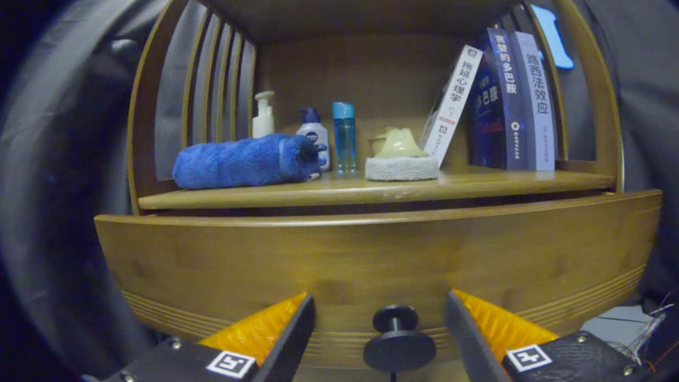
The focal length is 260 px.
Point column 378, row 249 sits 145 mm from the camera.
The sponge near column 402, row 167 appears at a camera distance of 225 mm.
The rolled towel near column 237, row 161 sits 261 mm from the camera.
